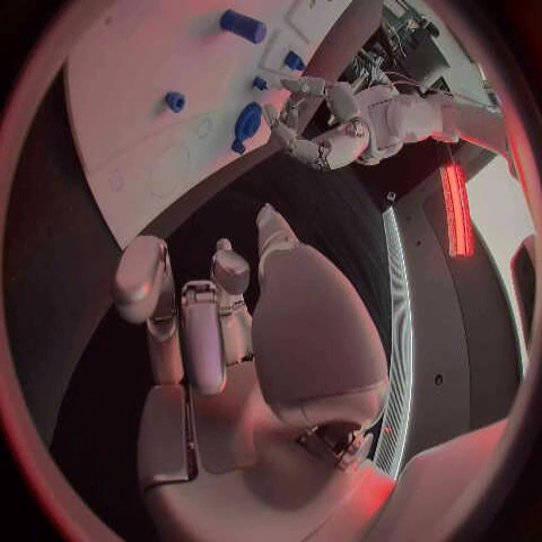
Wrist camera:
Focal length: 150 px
[request] Which is the closer of the two, pixel [234, 131] or pixel [148, 200]?
[reply] pixel [148, 200]
[request] closer one? pixel [244, 124] / pixel [203, 137]
[reply] pixel [203, 137]
[request] Distance from camera to pixel [207, 156] minus distance to pixel [180, 155]: what is it? Give it in cm.
[reply] about 5.6 cm
[request] Give me the direct distance from pixel [171, 164] to pixel [207, 156]. Give it in cm.
[reply] about 7.7 cm
[request] what's the real distance pixel [203, 137] to pixel [234, 131]
Give it in cm.
[reply] about 8.1 cm
[request] i need the depth for pixel [171, 164]
Give it in cm.
[reply] about 16.1 cm
[request] If you stretched a string from pixel [180, 155] straight to pixel [148, 200], how long would it be? Give it in cm.
[reply] about 6.5 cm
